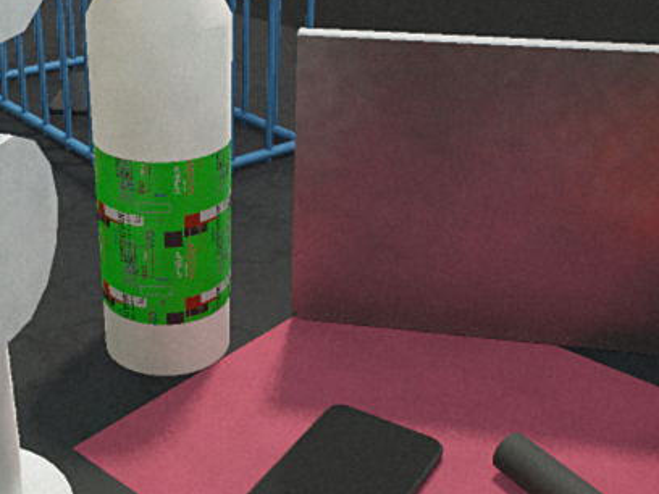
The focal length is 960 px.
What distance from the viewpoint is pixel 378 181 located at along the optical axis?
0.638m

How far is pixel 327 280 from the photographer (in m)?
0.690

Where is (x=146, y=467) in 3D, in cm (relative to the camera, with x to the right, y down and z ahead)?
(-10.7, 13.0, 55.7)

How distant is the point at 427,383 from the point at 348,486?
0.130 metres

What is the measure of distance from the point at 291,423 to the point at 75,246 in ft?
0.968

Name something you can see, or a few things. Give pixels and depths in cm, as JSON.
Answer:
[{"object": "bottle", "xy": [162, 141], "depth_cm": 56.4}, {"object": "laptop", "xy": [585, 191], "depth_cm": 62.8}]

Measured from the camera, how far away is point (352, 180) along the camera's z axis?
639 mm

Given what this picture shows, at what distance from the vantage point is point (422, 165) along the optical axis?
628mm

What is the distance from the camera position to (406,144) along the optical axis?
62.0 centimetres

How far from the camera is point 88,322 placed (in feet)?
2.277

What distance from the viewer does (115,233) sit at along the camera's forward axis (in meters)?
0.601

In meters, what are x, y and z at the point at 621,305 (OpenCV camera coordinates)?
(0.194, 0.040, 0.678)

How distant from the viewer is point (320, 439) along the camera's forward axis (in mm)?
579
